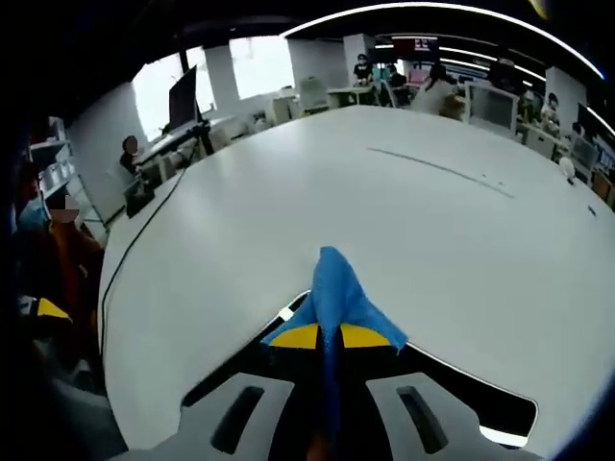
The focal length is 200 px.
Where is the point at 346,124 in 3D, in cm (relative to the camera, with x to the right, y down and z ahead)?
(8.1, -34.4, 56.0)

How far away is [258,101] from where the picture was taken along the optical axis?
3.99 m

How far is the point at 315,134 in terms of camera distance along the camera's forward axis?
19.37 inches

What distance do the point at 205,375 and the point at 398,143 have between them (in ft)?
1.60

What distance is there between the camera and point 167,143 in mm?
511

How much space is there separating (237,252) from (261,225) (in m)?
0.04

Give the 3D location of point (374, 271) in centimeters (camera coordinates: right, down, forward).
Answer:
(4.5, 3.0, 16.3)

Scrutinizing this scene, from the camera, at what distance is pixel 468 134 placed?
45.7 centimetres

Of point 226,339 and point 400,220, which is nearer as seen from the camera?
point 226,339

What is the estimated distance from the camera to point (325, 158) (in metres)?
0.35

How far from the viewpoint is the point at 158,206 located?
34.5cm

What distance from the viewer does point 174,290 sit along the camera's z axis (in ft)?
0.56

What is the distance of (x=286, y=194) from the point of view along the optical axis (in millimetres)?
274

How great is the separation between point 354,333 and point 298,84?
3.77 m

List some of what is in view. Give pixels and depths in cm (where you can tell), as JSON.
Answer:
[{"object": "mirror", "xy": [461, 390]}, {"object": "blue cloth", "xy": [335, 293], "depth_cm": 12.0}]

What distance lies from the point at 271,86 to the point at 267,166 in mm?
5185

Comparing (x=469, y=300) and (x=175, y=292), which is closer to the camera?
(x=469, y=300)
